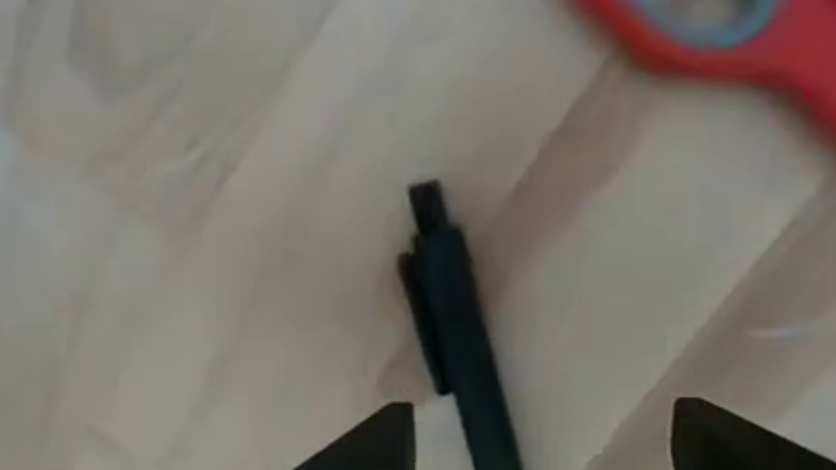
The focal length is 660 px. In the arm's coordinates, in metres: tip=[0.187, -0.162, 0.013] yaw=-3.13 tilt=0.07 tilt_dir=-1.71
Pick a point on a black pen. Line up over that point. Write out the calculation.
Black pen: at (436, 267)
Going straight down, the gripper lands at: (529, 376)
Error right in the image ≈ -0.018 m
Error up in the image ≈ 0.022 m
Image right, in the arm's axes = (cos(yaw), sin(yaw)) = (cos(-3.13), sin(-3.13)) = (-1.000, -0.012)
Image up, in the arm's axes = (-sin(yaw), cos(yaw)) = (0.012, -1.000)
Move = error right × image right + error up × image up = -0.018 × (-1.000, -0.012) + 0.022 × (0.012, -1.000) = (0.018, -0.022) m
Target = tip + move = (0.187, -0.162) + (0.018, -0.022) = (0.205, -0.184) m
Length of the move = √(0.018² + (-0.022)²) = 0.028 m
Lined up before the move (within 0.02 m)? 0.028 ≥ 0.02, so no
